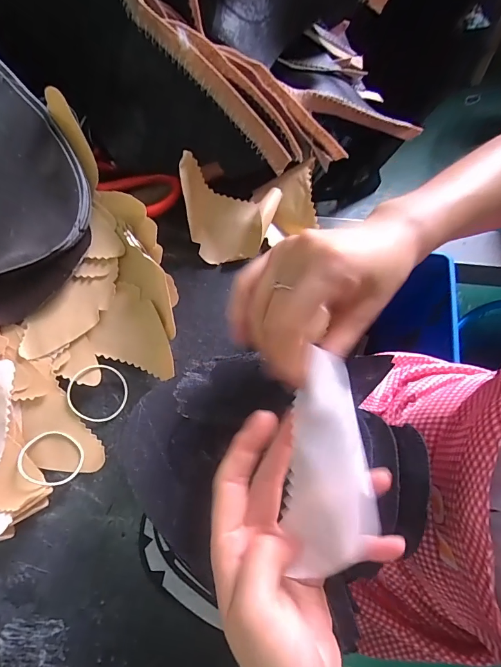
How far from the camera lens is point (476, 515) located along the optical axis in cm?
23.6

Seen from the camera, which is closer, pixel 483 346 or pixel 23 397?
pixel 23 397

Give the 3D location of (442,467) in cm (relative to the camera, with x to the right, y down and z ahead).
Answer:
(15.2, 11.2, 30.6)

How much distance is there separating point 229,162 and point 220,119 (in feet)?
0.109

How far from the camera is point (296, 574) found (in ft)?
0.586

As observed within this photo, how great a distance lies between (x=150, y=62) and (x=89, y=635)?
0.475 metres

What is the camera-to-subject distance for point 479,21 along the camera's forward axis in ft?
3.215

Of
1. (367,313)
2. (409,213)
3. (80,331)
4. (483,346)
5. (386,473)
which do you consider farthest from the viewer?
(483,346)

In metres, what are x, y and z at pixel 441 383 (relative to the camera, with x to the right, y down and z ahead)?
(0.223, 0.067, 0.468)

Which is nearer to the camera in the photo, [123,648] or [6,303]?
[123,648]

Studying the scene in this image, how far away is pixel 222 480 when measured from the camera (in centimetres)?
20.2

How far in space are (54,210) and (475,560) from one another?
0.424 m

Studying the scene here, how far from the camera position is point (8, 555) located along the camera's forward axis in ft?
0.832

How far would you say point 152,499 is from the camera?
9.40 inches

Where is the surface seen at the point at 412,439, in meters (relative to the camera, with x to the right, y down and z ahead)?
(0.106, 0.074, 0.253)

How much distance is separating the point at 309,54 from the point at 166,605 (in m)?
0.589

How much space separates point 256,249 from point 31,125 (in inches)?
8.96

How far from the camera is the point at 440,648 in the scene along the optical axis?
0.351m

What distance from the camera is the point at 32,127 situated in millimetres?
332

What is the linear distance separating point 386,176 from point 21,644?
1702mm

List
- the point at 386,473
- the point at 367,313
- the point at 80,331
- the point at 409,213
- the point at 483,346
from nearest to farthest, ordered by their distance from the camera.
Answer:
1. the point at 386,473
2. the point at 367,313
3. the point at 409,213
4. the point at 80,331
5. the point at 483,346

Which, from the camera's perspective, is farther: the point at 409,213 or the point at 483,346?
the point at 483,346

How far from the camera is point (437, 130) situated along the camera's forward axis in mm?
1673
